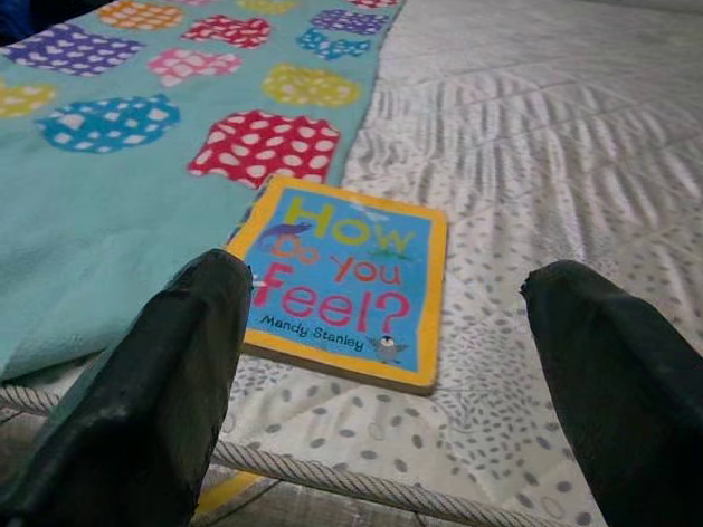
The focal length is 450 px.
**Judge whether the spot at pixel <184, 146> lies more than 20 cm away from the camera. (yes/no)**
Yes

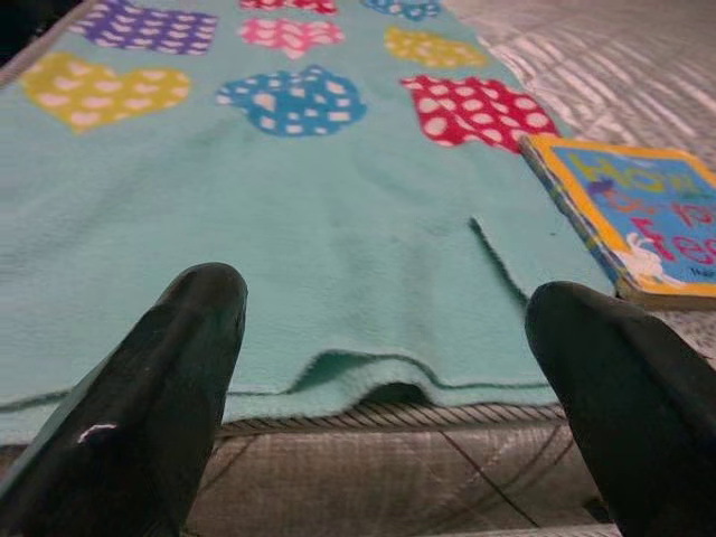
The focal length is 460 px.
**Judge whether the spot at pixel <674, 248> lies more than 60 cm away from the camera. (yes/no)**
No

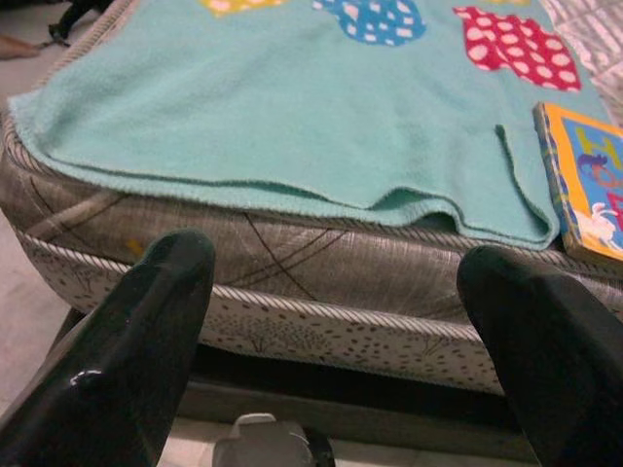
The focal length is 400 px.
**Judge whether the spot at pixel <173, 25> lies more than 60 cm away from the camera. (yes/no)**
No

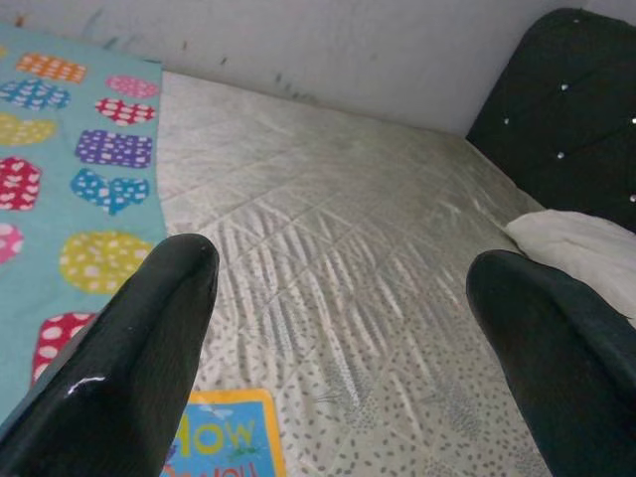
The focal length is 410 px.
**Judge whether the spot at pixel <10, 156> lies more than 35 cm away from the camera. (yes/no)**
Yes

